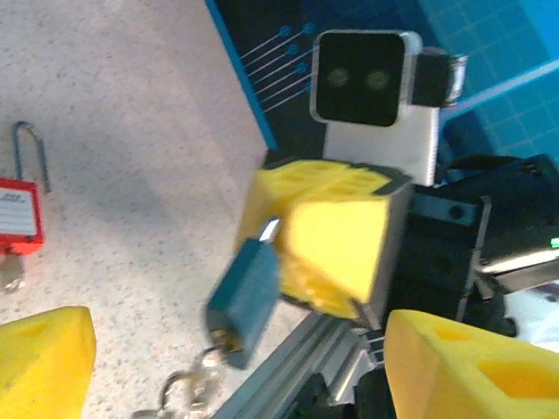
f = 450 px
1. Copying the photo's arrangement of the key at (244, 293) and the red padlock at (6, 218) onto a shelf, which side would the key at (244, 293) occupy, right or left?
right
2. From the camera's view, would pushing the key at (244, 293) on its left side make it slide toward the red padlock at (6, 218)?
no
